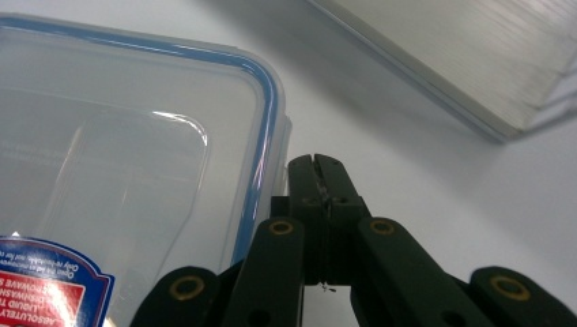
Give the depth of the spot at (119, 278) relative to the camera. 148 mm
Measure the straight-line distance from the spot at (452, 127) to the spot at (263, 181). 112 mm
distance from the spot at (119, 278) to the spot at (410, 154)? 166 mm
How far away does the spot at (410, 154) sit from the point where this was shot? 165 mm
